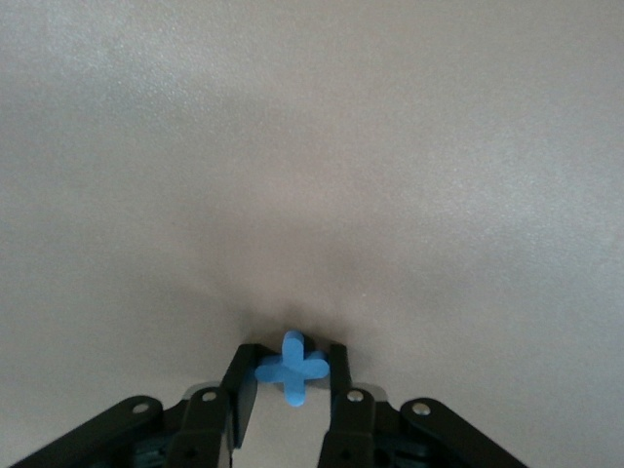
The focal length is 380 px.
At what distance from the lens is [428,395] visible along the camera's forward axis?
0.16 meters

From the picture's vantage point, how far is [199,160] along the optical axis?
0.463 feet

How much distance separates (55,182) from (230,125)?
72mm

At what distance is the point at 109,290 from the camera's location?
151mm

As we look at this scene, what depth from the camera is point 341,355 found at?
0.492 ft

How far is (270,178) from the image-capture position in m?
0.14

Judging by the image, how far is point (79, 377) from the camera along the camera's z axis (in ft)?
0.52

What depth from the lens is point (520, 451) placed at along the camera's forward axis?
16.3 cm

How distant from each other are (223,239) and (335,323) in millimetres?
56

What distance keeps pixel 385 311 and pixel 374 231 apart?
0.108 feet

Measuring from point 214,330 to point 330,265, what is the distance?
5.4 centimetres

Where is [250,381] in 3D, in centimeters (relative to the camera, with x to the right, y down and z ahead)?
(-2.5, 5.5, 14.5)

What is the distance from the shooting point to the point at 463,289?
0.15m

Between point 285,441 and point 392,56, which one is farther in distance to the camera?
point 285,441

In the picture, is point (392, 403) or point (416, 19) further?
point (392, 403)

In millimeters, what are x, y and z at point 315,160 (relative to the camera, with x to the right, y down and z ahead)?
(0, -29, 140)

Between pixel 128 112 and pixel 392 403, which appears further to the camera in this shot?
pixel 392 403

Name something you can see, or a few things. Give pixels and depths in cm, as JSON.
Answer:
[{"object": "blue cross-shaped letter", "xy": [292, 369], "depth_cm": 14.8}]
